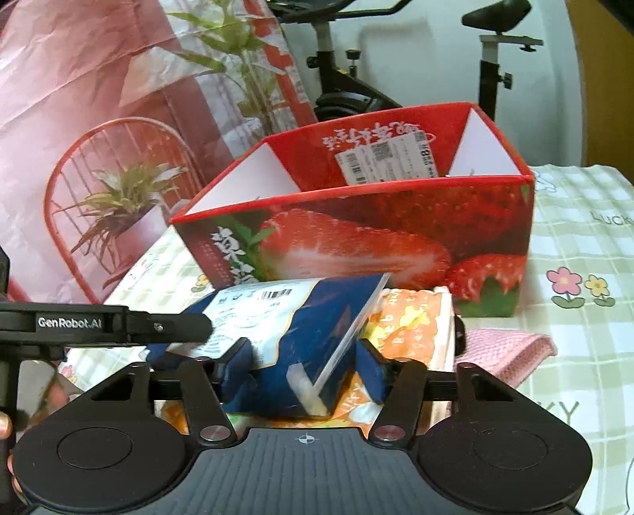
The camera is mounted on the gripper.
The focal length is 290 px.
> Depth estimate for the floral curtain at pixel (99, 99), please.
0.459 metres
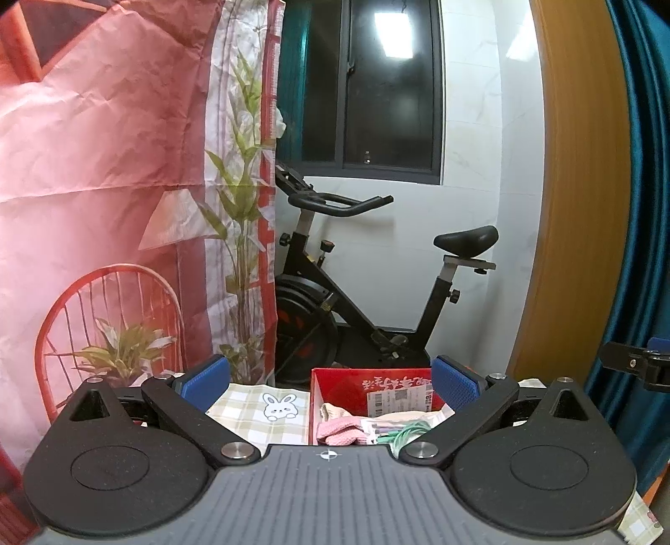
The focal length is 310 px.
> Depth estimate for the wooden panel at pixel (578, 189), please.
0.623 metres
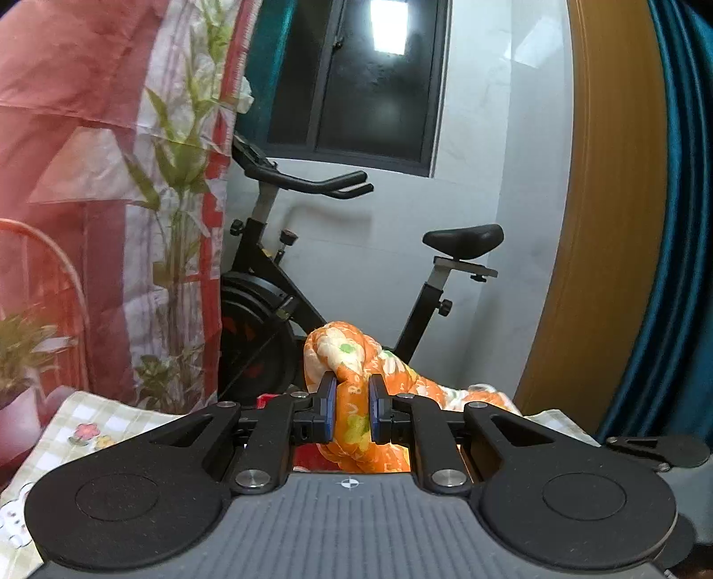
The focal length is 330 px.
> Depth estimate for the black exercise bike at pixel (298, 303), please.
1.052 metres
